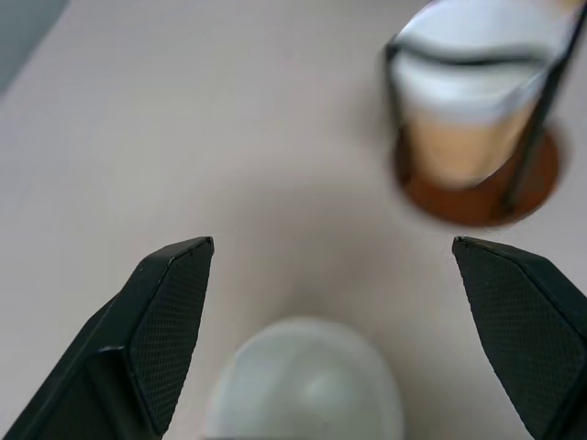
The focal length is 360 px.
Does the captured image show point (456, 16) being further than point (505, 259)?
Yes

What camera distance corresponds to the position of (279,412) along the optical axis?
0.215 meters

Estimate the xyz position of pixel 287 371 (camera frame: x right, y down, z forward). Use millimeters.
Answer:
(-4, 93, 222)

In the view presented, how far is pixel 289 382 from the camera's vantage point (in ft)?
0.719

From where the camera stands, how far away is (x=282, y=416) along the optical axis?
21.3 centimetres

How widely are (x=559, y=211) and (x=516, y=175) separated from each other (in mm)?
37

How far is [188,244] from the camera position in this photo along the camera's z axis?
0.308 ft

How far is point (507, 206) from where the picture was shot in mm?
227

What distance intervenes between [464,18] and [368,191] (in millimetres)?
123

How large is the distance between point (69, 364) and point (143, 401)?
0.015 metres

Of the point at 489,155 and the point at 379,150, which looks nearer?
the point at 489,155

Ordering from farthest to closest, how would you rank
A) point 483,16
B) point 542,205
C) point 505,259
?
point 542,205
point 483,16
point 505,259

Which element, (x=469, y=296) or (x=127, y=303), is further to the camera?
(x=469, y=296)

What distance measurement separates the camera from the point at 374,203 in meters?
0.258

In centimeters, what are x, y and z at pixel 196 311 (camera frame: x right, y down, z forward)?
(-2.4, 2.3, 9.0)

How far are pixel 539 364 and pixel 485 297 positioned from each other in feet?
0.074

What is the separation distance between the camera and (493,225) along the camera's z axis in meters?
0.224

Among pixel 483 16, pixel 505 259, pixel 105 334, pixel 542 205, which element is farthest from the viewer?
pixel 542 205

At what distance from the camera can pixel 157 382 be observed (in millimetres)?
67

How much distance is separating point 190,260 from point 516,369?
0.076 m

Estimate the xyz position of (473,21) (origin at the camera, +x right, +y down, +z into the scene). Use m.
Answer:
(0.085, -0.095, 0.169)

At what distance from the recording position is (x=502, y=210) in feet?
0.744

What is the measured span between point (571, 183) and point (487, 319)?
19.5 cm
